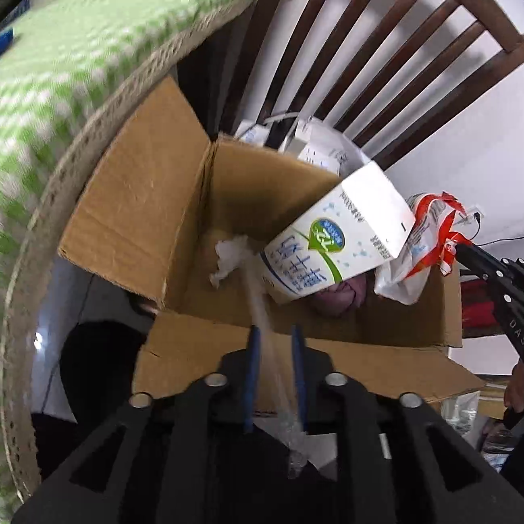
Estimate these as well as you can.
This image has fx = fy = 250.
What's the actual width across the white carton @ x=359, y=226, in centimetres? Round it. I'd estimate 7 centimetres.
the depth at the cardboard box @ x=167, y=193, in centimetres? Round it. About 15 centimetres.
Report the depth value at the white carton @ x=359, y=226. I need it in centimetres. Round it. Approximately 18 centimetres.
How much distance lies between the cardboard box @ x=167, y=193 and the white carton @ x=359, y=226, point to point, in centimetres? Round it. Best guess: 14 centimetres.
